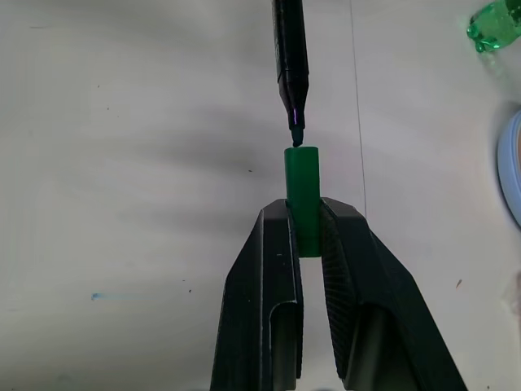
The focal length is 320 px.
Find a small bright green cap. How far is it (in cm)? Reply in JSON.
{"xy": [301, 174], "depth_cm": 9.6}
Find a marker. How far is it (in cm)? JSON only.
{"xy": [291, 48], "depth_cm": 11.3}
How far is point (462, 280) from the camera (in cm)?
33.5
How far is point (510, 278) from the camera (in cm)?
36.4
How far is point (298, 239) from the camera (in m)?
0.10
